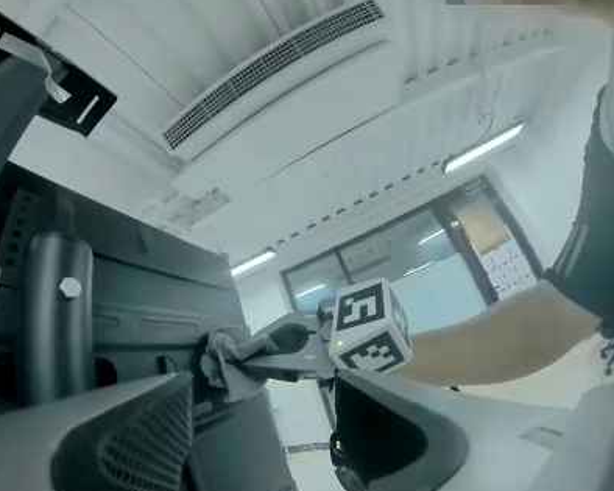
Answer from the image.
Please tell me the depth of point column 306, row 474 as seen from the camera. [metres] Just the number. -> 1.985
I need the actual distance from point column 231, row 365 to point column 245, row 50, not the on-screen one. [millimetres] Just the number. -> 1586
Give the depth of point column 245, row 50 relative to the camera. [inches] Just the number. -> 44.7
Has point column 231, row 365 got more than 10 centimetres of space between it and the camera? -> Yes.
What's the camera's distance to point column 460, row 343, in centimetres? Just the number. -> 24.8
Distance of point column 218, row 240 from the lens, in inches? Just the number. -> 112.7
